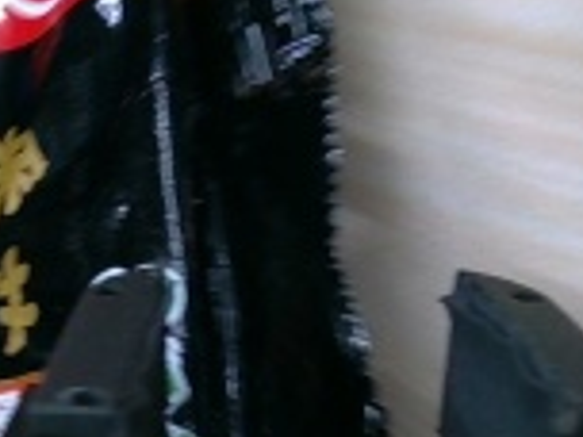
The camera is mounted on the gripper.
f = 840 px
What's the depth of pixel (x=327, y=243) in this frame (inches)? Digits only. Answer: 4.7
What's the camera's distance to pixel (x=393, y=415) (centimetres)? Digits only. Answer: 13.2
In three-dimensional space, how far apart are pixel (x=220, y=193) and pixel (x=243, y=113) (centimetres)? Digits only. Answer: 1.5
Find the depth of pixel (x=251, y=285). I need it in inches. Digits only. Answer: 4.4
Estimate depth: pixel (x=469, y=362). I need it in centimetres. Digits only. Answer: 9.3
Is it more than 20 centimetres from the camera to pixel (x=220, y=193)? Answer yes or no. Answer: no
